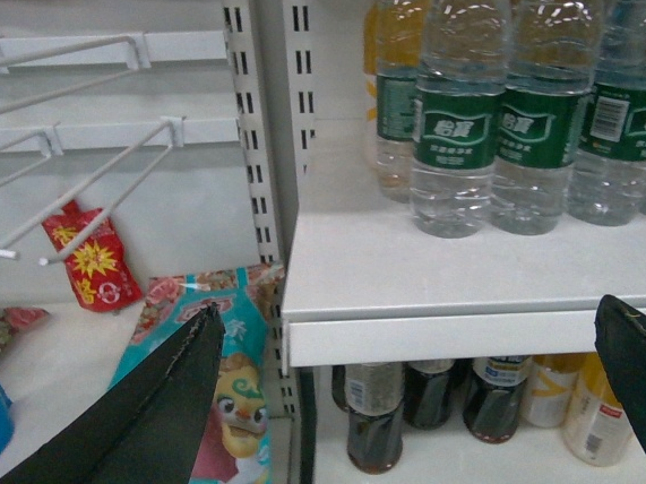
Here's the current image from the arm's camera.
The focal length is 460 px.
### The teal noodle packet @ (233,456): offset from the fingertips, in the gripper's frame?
131 mm left, then 333 mm down, then 182 mm forward

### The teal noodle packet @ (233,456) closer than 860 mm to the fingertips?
Yes

